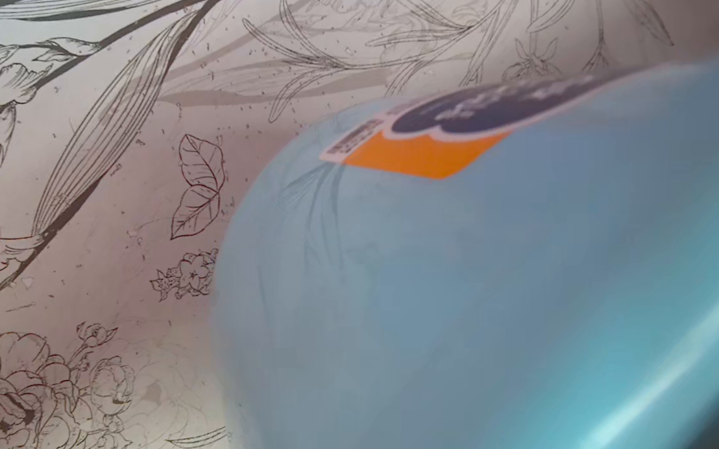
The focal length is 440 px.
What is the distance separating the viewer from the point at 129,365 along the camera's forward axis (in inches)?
9.39

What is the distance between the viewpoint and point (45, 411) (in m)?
0.224

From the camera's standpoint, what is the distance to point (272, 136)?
0.942ft

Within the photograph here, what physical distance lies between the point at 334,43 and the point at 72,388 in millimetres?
268

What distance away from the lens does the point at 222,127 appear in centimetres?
28.3

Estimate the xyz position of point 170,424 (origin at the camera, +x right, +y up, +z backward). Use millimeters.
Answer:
(-113, -112, -235)

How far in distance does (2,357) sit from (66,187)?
10.7 centimetres

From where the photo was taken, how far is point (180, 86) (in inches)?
11.19

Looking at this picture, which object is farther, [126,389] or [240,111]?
[240,111]

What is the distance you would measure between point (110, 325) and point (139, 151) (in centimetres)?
10.7

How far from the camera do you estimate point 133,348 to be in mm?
241

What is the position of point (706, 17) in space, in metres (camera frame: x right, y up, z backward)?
(0.226, 0.127, -0.359)

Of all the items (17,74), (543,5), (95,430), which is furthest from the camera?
(543,5)

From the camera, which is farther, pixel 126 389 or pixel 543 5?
pixel 543 5

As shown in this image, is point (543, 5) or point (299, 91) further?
point (543, 5)

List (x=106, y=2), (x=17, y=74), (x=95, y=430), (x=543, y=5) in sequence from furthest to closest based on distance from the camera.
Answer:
(x=543, y=5), (x=106, y=2), (x=17, y=74), (x=95, y=430)

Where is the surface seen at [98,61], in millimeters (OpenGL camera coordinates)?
(-177, 103, -278)

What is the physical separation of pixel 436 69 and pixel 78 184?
0.806 ft

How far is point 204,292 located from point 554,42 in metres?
0.281

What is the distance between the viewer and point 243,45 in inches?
11.73

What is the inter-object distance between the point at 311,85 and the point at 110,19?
0.144 m

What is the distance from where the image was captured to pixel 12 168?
25.3 cm

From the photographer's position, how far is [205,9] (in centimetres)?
29.9
